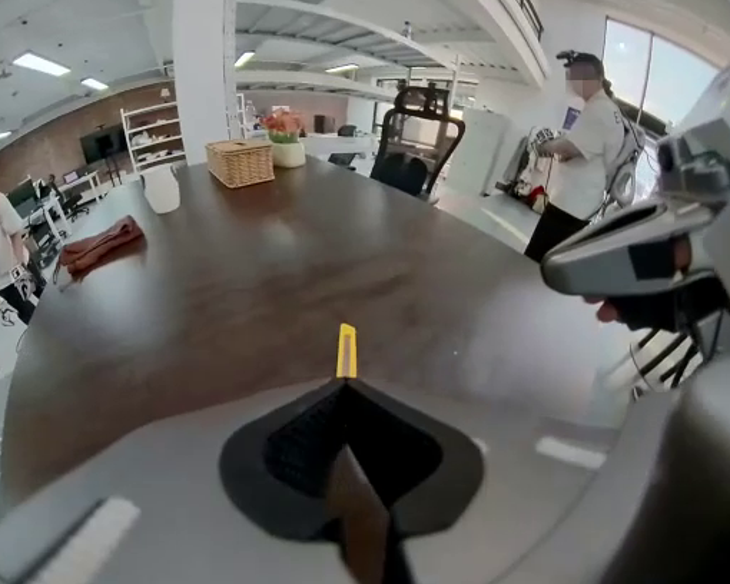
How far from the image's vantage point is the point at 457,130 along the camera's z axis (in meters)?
0.855

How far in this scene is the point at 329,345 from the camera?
192mm

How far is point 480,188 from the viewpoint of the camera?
4007 mm

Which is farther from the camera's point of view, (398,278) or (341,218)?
(341,218)

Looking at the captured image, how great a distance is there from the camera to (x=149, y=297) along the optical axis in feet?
0.608

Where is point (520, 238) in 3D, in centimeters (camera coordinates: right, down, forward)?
(188.5, -61.7, 228.9)

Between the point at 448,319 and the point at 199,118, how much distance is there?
1141mm

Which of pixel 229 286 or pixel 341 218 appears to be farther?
pixel 341 218

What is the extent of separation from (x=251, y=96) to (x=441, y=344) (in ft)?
20.197

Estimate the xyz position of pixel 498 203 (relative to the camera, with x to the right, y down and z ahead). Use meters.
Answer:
(2.414, -1.525, 3.380)

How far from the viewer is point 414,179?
108.5 centimetres

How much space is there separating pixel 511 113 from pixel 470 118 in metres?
0.857

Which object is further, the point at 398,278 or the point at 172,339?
the point at 398,278

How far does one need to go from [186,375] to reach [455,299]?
29.3 centimetres

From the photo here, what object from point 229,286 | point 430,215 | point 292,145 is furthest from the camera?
point 292,145

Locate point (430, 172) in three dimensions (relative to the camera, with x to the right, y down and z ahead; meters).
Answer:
(0.350, -0.617, 1.014)

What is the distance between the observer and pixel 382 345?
201 millimetres

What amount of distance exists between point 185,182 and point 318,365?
26.76 inches

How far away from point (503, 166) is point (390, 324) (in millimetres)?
5265

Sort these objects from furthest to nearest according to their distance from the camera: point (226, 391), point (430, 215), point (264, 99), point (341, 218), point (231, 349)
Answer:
1. point (264, 99)
2. point (430, 215)
3. point (341, 218)
4. point (231, 349)
5. point (226, 391)

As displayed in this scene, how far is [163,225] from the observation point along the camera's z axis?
0.956 ft

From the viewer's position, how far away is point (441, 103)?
2.798 ft

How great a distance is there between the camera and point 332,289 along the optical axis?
24.3cm
